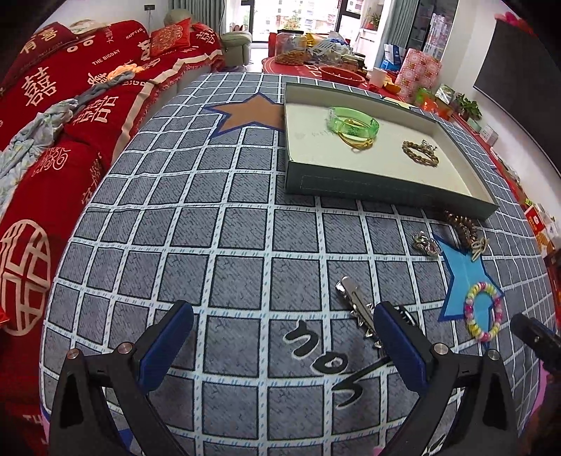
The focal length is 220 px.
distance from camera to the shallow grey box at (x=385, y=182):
16.5 centimetres
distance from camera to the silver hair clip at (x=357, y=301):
13.8 centimetres
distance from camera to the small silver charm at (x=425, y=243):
16.7 centimetres
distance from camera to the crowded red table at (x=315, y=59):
89.0 centimetres
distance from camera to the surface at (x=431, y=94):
160.5 centimetres
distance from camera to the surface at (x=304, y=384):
10.9 centimetres
